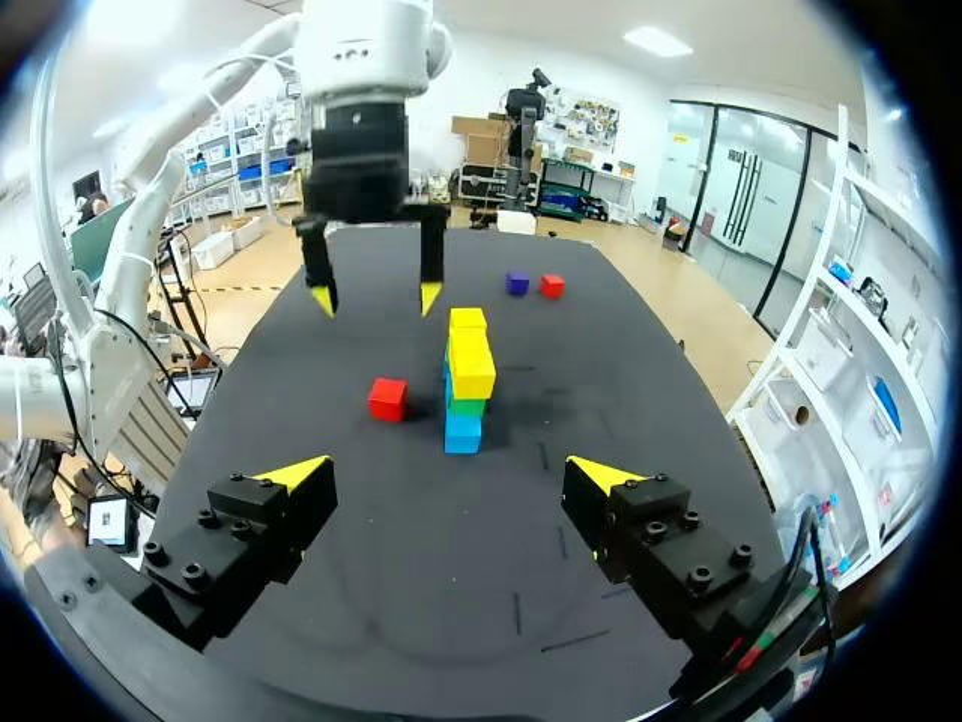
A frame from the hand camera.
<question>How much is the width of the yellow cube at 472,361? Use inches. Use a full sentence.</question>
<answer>The span of the yellow cube at 472,361 from edge to edge is 1.4 in.</answer>
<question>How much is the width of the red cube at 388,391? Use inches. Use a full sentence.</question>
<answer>The span of the red cube at 388,391 from edge to edge is 1.4 in.</answer>
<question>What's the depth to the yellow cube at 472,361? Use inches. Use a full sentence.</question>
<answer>In this image, the depth of the yellow cube at 472,361 is roughly 9.9 in.</answer>
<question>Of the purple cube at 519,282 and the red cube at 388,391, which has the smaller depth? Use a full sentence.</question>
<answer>Of the purple cube at 519,282 and the red cube at 388,391, the shallower in depth is the red cube.</answer>
